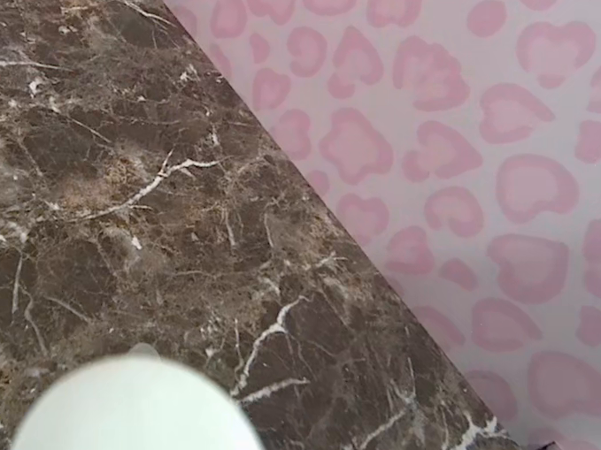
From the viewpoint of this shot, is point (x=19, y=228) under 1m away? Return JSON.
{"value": true}
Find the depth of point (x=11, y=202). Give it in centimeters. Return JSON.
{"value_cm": 42.2}
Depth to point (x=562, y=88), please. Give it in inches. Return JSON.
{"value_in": 26.3}
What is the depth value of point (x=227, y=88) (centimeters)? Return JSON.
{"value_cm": 73.8}
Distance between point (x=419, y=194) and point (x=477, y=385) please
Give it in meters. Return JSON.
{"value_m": 0.209}
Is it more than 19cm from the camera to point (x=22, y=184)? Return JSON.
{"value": true}
